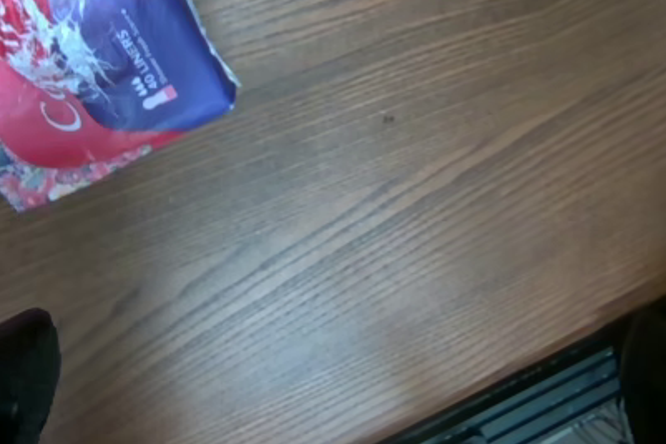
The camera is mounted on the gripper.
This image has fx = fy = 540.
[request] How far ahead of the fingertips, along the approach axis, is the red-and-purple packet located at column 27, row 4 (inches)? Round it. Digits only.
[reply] 6
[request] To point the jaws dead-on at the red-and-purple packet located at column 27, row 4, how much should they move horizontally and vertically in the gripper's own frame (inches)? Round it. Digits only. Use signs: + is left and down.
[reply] [5, -1]
